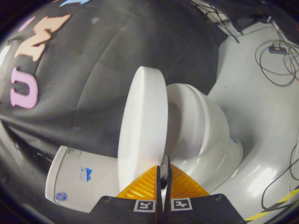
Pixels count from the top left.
camera depth of the white toilet bowl at [208, 130]: 19 cm
depth of the pale floor at [257, 104]: 42 cm
range to the white toilet lid at [142, 126]: 14 cm
depth reading for the surface at [112, 44]: 51 cm
estimated depth of the white tank at [80, 178]: 33 cm
depth at the surface at [145, 130]: 14 cm
closer to viewer the surface at [165, 64] vs the surface at [186, 180]: the surface at [186, 180]
